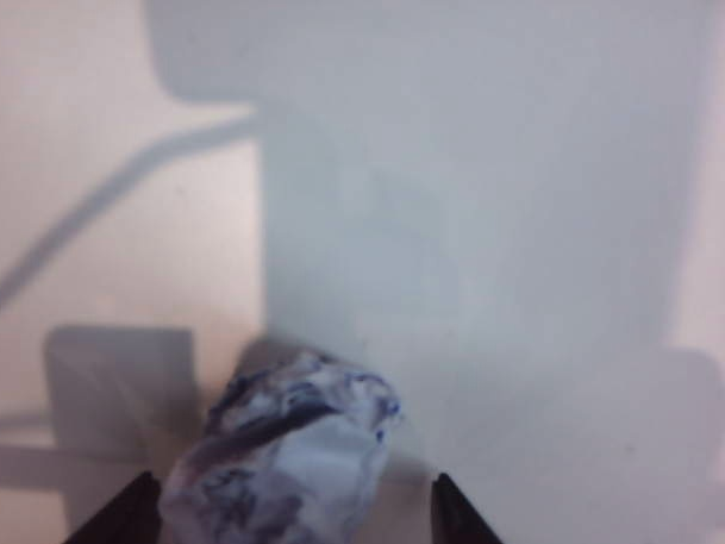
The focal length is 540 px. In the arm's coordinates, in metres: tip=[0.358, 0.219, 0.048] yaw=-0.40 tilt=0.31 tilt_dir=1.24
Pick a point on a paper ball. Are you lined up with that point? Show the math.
Paper ball: pixel (285, 466)
Where the gripper would land: (300, 494)
Gap right in the picture ≈ -0.001 m
Gap up in the picture ≈ 0.010 m
Picture right, in the arm's axes = (cos(yaw), sin(yaw)) = (cos(-0.40), sin(-0.40)) = (0.921, -0.389)
Picture up, in the arm's axes = (-sin(yaw), cos(yaw)) = (0.389, 0.921)
Move = gap right · picture right + gap up · picture up = -0.001 · (0.921, -0.389) + 0.010 · (0.389, 0.921) = (0.003, 0.010) m
New position = tip + move = (0.358, 0.219) + (0.003, 0.010) = (0.361, 0.229) m
Length of the move = √(0.003² + 0.010²) = 0.010 m
Lined up (within 0.02 m)? 0.010 < 0.02, so yes
